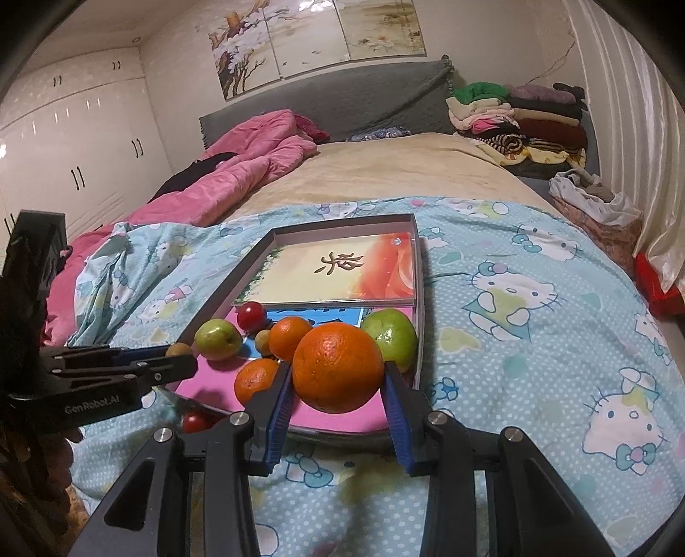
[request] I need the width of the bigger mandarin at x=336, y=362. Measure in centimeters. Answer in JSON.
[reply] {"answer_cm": 4}
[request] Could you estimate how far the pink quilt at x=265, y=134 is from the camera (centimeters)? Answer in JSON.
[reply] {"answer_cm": 140}
